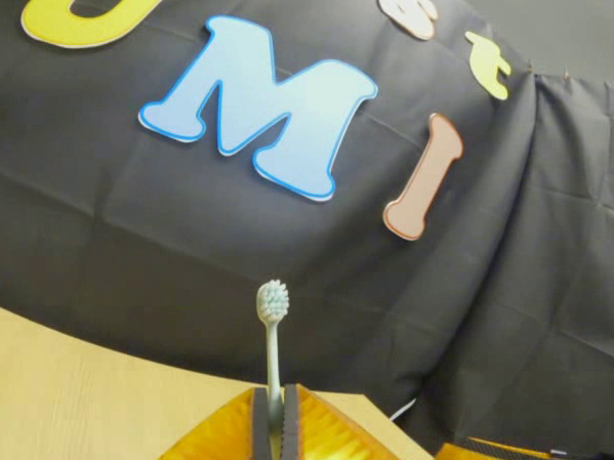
Prompt: Between the surface at (26, 273) and the surface at (377, 61), how far is it (meters)?
Response: About 0.895 metres, straight-line.

Prompt: How much larger is the depth of the surface at (26, 273) than that of the surface at (33, 418) (meters)?
Response: 0.232 metres farther.

Prompt: Distance from camera to the surface at (365, 342) minus distance to the surface at (219, 228): what is it (meters)?
Response: by 0.145 metres

Prompt: Please report the distance between the lens and the surface at (377, 61). I need it in meters.
Response: I'd say 0.674 metres.

Prompt: Checking: how far is the surface at (310, 116) from my camera right now (meters)?
Response: 0.623 metres from the camera.

Prompt: Could you estimate how far the surface at (539, 280) is from the camera (meters)?
Response: Looks like 0.743 metres.

Prompt: Distance, the surface at (310, 116) to the surface at (219, 228) (meters)?
Response: Somewhere around 0.310 metres.

